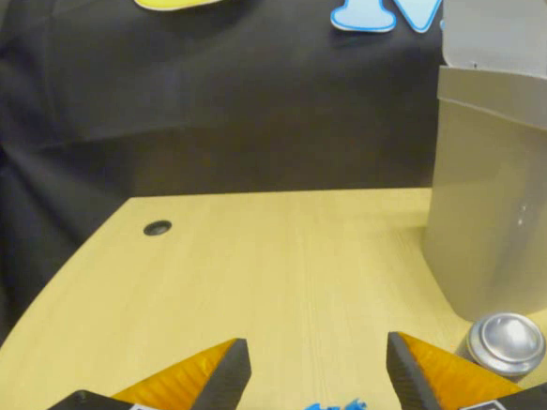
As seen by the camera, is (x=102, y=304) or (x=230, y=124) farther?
(x=230, y=124)

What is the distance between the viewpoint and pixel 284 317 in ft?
1.086

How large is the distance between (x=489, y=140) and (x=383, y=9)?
43.5cm

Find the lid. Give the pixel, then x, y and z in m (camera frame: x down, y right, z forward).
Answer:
(499, 22), at (-0.313, 0.313, 0.264)

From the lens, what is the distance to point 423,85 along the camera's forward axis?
20.01 inches

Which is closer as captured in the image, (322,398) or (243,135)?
(322,398)

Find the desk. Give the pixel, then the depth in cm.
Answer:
[296,280], 39.3 cm

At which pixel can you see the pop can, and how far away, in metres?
(508, 343), 0.135 metres

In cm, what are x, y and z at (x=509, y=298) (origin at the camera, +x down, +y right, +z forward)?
(11.6, 25.1, 23.5)

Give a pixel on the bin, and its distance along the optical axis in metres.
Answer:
(523, 195), 0.192 metres

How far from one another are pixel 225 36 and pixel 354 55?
0.258 meters

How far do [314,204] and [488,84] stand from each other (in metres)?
0.433

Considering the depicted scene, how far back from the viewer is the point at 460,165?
0.293 m

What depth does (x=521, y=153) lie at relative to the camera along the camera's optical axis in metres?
0.185

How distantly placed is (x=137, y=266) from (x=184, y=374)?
1.277 feet

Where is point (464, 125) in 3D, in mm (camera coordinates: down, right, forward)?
(-102, 206, 270)

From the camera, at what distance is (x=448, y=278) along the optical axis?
1.058ft

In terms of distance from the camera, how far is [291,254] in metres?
0.450

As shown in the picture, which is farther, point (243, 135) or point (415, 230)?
point (243, 135)

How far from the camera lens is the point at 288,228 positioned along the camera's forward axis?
523 mm

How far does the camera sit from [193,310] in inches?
13.82
